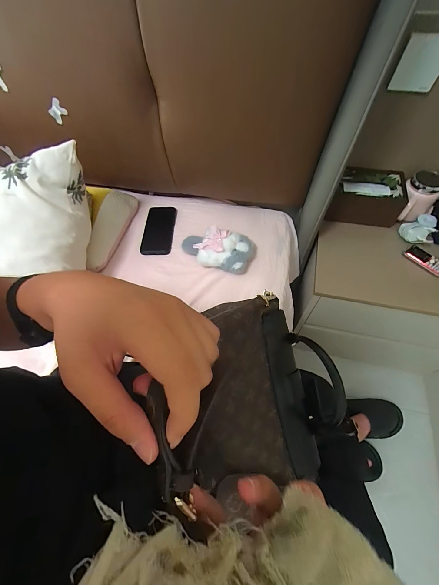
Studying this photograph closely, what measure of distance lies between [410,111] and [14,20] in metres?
0.792

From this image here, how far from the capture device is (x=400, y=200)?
665mm

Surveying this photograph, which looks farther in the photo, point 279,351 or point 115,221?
point 115,221

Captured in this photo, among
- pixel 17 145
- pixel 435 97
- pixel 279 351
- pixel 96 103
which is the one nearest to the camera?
pixel 279 351

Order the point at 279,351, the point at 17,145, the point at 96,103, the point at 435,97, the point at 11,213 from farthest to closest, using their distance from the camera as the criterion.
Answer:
1. the point at 17,145
2. the point at 435,97
3. the point at 96,103
4. the point at 11,213
5. the point at 279,351

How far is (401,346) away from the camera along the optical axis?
0.803 metres

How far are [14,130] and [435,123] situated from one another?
40.62 inches

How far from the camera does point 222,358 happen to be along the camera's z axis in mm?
311

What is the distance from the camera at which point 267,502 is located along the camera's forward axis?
0.518 ft

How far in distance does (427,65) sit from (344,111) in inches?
8.49

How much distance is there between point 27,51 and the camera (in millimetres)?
437

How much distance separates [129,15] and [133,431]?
0.391 meters

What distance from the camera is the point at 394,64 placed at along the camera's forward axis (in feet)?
1.702

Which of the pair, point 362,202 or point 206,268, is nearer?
point 206,268

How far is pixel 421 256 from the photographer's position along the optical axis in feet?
2.222

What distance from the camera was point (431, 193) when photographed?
67.5cm

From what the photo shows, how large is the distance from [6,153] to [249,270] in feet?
2.425

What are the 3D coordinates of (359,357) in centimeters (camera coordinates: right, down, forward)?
(52.0, 23.9, 93.3)

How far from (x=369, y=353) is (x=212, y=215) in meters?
0.726

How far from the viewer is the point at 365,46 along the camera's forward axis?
425mm

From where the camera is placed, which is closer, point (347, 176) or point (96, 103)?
point (96, 103)

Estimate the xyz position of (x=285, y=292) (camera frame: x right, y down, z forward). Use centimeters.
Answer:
(16.4, -0.1, 62.1)

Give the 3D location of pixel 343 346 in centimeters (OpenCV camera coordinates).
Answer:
(44.5, 19.5, 90.6)
